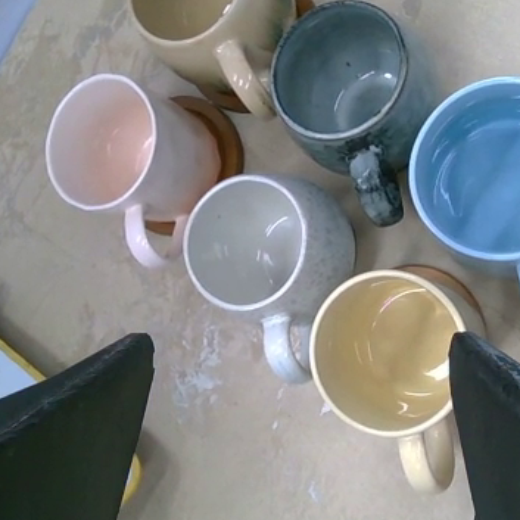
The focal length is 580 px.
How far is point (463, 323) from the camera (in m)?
0.266
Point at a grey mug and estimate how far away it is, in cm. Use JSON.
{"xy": [355, 90], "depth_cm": 39.0}
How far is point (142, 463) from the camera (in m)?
0.439
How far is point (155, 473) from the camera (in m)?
0.435
